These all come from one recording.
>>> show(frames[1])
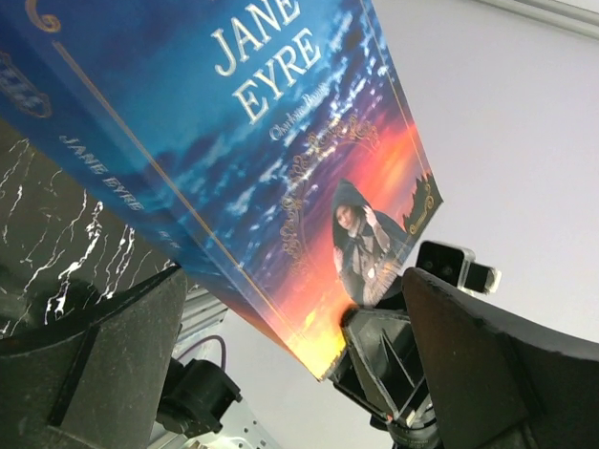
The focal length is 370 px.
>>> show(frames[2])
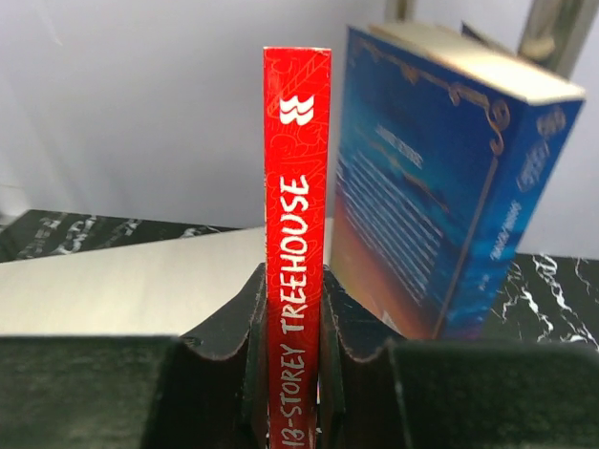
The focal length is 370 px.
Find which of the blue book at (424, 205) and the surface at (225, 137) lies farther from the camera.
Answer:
surface at (225, 137)
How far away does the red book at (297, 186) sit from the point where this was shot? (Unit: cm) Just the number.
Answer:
9.5
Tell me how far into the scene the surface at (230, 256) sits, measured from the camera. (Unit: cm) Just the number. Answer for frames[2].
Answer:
37.3
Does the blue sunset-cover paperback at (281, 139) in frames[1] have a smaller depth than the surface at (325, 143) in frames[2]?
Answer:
Nope
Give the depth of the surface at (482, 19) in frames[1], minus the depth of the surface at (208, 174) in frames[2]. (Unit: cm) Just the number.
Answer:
21.4
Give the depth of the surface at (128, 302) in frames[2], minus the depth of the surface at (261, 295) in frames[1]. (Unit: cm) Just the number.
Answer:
18.0
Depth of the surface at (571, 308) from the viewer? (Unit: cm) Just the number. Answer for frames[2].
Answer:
39.3
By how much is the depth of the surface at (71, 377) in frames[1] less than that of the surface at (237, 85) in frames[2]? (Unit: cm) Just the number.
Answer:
31.9
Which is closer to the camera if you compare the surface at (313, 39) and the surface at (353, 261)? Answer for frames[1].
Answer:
surface at (313, 39)
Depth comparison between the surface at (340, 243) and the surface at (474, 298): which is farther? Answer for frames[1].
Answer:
surface at (340, 243)
